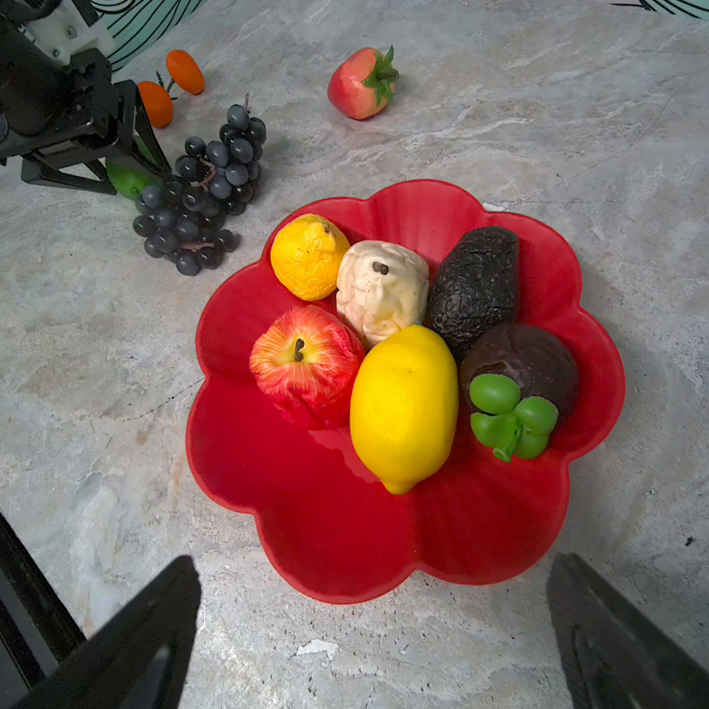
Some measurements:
If the end effector travels 30 centimeters straight along where it's pointed, does it stop short of the red apple at 306,355? Answer: No.
I want to touch the wrinkled lemon at 311,244. How should I move, in my own frame? (Unit: centimeters) Answer: 3.8 centimeters to the left, then 2.9 centimeters up, then 19.9 centimeters forward.
how far is the fruit bowl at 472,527 off the gripper centerline, left or right? (Unit: centimeters) Answer: 5.4 centimeters to the right.
In the direction the gripper is pointing, how far off is the fruit bowl? (Unit: centimeters) Answer: Approximately 8.5 centimeters.
What direction, left or right, puts the gripper in line with the red apple at 306,355? Answer: Left.
